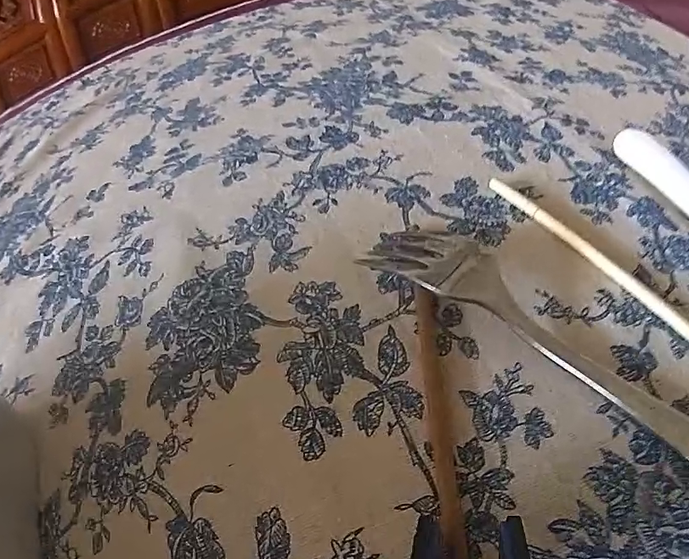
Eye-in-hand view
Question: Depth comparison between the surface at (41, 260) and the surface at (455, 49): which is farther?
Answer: The surface at (455, 49).

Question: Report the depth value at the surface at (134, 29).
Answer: About 100.7 cm.

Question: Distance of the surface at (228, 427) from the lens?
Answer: About 15.8 cm.

